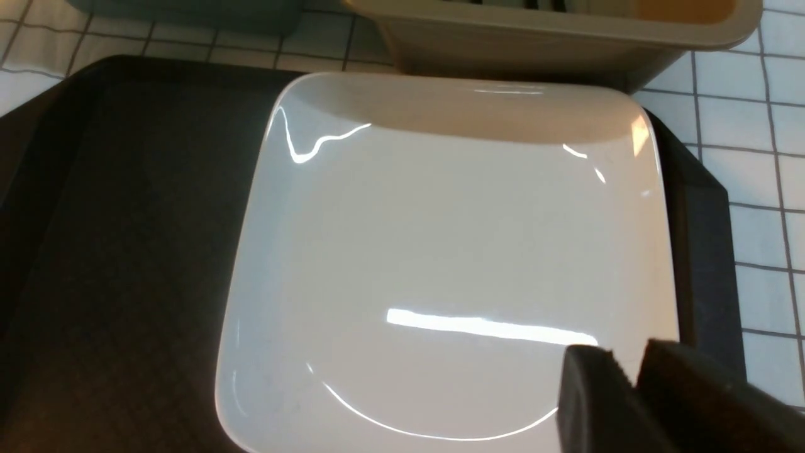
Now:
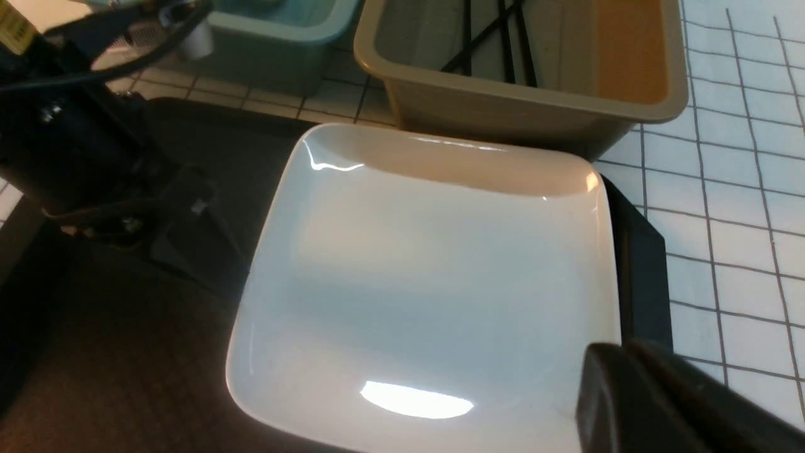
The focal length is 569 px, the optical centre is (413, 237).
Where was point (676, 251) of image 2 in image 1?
[738, 199]
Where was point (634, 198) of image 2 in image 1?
[685, 134]
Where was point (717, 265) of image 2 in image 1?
[788, 213]
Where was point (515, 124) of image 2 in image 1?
[539, 59]
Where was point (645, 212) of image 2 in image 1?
[699, 153]
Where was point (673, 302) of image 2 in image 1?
[738, 265]
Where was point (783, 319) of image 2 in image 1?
out of view
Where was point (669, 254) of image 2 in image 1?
[731, 204]
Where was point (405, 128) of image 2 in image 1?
[405, 69]
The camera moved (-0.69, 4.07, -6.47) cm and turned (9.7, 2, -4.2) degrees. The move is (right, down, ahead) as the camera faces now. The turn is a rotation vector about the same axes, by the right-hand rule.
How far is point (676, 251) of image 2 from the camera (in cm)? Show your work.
Same point in image 1: (738, 199)
Lens distortion: small
Without the rotation = (738, 199) rotated by (-9.7, -2, 4.2) degrees = (713, 318)
Shift in y = 318 − 251 = 67 px
Pixels from centre = 318 − 237 = 81 px
Depth = (focal length × move down − pixels from centre × move ahead) / shift = (569 × 4.07 − 81 × (-6.47)) / 67 = (2315.83 − (-524.07)) / 67 = 2839.9 / 67 = 42.4 cm
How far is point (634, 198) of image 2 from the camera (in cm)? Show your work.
Same point in image 1: (685, 134)
Lens distortion: small
Without the rotation = (685, 134) rotated by (-9.7, -2, 4.2) degrees = (661, 251)
Shift in y = 251 − 198 = 53 px
Pixels from centre = 251 − 237 = 14 px
Depth = (focal length × move down − pixels from centre × move ahead) / shift = (569 × 4.07 − 14 × (-6.47)) / 53 = (2315.83 − (-90.58)) / 53 = 2406.41 / 53 = 45.4 cm
